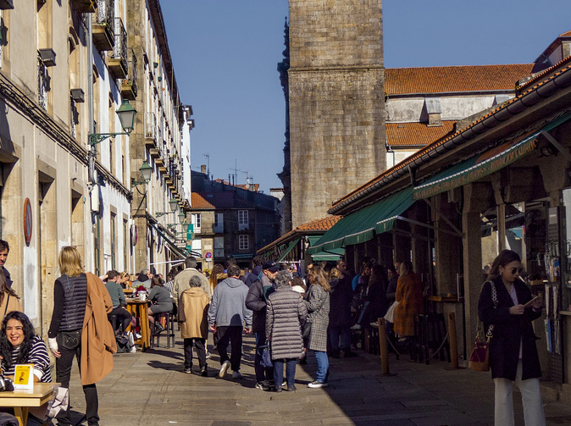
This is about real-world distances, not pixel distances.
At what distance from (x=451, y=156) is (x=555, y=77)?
5137 millimetres

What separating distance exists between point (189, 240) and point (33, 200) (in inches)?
1729

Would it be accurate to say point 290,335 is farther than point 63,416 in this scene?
Yes

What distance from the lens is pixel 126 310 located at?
56.4ft

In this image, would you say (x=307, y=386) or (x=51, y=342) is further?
(x=51, y=342)

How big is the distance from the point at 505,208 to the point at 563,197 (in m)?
2.53

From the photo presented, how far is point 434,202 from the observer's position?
15.8 metres

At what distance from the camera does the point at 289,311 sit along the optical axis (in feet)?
40.4

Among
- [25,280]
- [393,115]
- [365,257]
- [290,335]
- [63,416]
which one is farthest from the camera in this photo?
[393,115]

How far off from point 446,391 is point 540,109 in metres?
3.83

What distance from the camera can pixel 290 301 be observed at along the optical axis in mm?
12361

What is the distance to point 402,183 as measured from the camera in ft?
58.5

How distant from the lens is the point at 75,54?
1947 cm

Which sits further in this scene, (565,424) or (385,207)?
(385,207)

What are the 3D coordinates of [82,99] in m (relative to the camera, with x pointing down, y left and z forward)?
(-2.38, 4.27, 19.48)

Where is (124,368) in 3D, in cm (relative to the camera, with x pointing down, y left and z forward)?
(266, 275, 1559)

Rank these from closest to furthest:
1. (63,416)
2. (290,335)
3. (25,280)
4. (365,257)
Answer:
(63,416), (290,335), (25,280), (365,257)

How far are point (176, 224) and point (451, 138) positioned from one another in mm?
39700

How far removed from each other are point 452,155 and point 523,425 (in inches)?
231

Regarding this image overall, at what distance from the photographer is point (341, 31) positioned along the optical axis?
49630 millimetres

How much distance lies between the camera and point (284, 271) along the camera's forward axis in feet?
40.7

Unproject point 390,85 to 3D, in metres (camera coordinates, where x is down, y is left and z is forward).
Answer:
(-8.41, -6.95, 61.71)

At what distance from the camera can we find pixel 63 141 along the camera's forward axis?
57.7 ft
